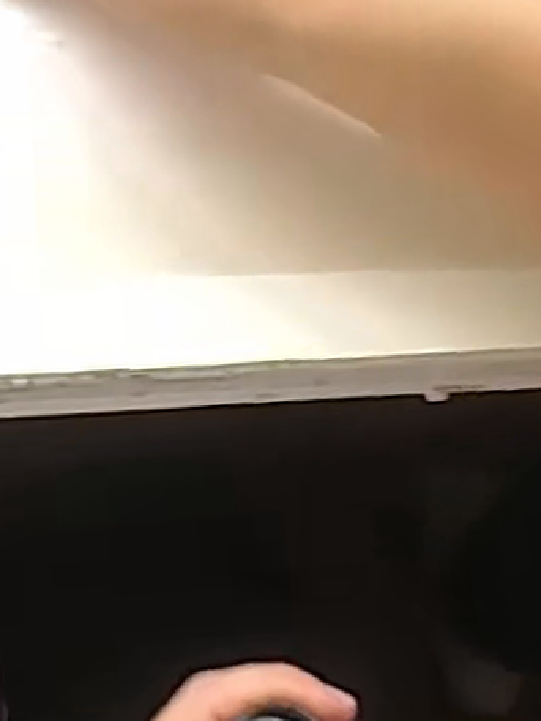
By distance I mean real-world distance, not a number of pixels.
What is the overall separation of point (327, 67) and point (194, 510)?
596 mm

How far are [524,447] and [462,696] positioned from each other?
0.206 metres

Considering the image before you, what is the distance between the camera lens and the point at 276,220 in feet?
0.980

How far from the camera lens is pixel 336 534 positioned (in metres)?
0.833

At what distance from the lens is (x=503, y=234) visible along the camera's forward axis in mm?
282

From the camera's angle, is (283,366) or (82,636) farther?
(82,636)

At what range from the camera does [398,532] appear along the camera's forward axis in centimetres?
84.2

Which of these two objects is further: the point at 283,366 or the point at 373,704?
the point at 373,704

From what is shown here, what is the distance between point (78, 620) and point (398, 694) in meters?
0.245

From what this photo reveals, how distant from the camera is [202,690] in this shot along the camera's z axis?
29.1cm

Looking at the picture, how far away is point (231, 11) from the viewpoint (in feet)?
0.891

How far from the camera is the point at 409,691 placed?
2.762 feet

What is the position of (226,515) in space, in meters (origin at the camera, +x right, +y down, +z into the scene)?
(-0.034, 0.116, 0.835)

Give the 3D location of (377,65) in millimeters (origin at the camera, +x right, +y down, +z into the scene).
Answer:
(26, -72, 263)

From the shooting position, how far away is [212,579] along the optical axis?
840mm

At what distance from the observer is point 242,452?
0.831 meters

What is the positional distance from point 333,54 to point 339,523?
602mm

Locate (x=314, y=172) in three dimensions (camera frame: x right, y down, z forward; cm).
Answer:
(1.1, -4.9, 28.6)

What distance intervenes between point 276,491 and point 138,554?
0.114 meters

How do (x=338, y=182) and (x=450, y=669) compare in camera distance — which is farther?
(x=450, y=669)

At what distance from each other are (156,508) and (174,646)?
0.344 ft
